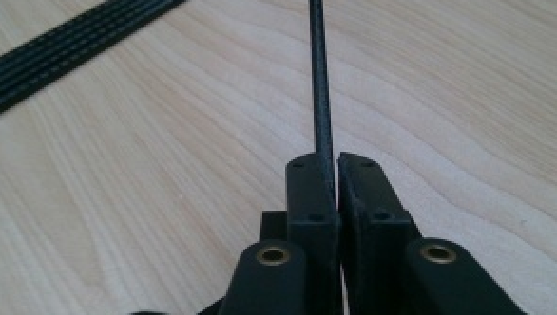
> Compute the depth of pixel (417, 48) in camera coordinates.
0.180 m
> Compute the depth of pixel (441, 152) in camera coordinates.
0.153 m
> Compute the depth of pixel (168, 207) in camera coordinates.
0.150 m
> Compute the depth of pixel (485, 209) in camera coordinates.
0.140 m
